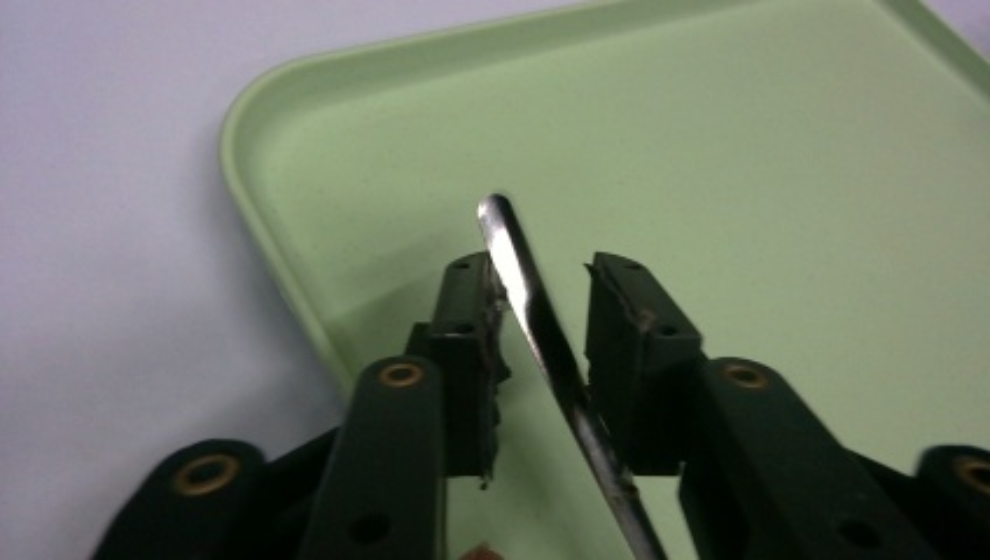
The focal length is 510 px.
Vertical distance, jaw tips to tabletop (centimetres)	2
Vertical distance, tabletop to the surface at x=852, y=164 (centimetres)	0
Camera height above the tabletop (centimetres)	12
